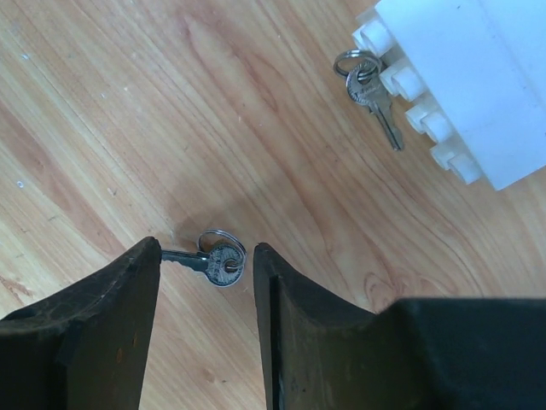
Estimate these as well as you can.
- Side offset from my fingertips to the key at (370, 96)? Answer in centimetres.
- 5.9 centimetres right
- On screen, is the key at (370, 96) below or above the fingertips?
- above
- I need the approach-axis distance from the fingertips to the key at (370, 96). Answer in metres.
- 0.030 metres
